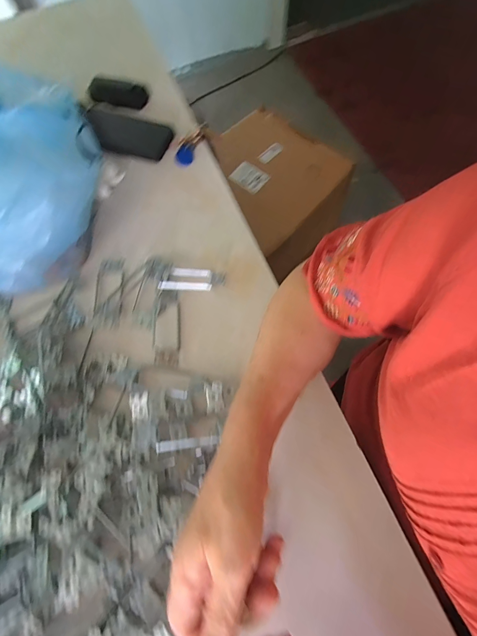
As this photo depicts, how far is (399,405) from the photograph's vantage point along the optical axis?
24.1 centimetres

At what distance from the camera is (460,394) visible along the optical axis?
19.7 centimetres

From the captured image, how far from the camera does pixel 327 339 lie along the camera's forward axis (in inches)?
13.27

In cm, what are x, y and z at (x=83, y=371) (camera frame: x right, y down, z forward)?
(-19.2, 6.7, 37.6)

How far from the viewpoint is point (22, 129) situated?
0.34m

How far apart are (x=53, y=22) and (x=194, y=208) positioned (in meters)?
0.64

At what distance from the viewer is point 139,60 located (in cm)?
75.7

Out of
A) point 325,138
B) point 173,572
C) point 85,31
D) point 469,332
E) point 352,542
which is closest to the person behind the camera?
point 469,332

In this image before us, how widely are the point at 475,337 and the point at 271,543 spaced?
21.7 centimetres

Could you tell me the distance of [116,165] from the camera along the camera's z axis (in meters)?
0.48

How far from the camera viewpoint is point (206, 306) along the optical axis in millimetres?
419

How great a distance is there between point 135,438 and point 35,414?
0.12 metres

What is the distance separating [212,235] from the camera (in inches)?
18.29

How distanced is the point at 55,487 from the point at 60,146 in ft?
1.28

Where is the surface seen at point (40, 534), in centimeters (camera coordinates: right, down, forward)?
(-19.9, 21.7, 30.3)

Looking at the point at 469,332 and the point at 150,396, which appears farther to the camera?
the point at 150,396

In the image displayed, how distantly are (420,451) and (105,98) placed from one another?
2.297 feet

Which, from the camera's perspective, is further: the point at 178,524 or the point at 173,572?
the point at 178,524

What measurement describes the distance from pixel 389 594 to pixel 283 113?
1.88 meters

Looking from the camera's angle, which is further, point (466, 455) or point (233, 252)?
point (233, 252)

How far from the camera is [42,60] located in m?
0.73

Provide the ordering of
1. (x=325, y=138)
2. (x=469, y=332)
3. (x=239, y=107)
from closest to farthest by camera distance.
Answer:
(x=469, y=332)
(x=325, y=138)
(x=239, y=107)

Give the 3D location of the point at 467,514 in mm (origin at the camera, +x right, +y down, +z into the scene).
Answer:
(156, 134, 206)
